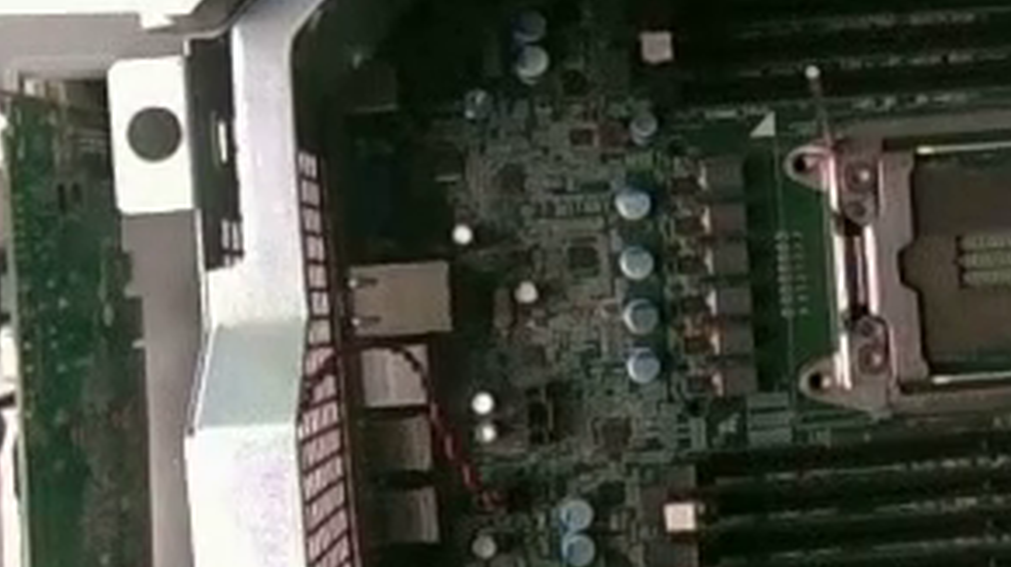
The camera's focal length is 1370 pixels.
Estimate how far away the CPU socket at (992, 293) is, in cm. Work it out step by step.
Actual span: about 7.6 cm
Edge pixels: (978, 114), (1002, 409)
Apparent span = sqrt((1002 - 978)^2 + (409 - 114)^2) = 296 px
Distance = focal length * actual span / apparent span = 1370 * 7.6 / 296 = 35.2 cm
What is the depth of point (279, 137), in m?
0.219
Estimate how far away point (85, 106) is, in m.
0.319
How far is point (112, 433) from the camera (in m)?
0.330
